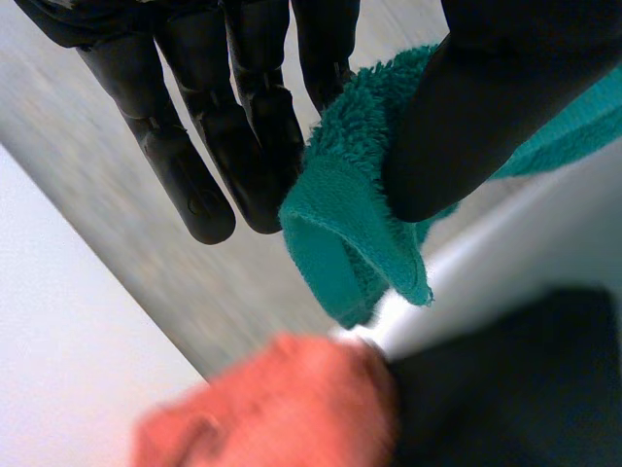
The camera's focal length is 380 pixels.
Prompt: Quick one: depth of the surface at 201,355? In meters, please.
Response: The depth is 0.60 meters.

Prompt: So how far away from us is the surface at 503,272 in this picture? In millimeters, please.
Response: About 417 millimeters.

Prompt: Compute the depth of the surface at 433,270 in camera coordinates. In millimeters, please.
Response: About 553 millimeters from the camera.

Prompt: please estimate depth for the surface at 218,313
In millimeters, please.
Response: 595 millimeters from the camera.

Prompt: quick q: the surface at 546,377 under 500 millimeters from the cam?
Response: Yes

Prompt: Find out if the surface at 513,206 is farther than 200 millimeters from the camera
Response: Yes

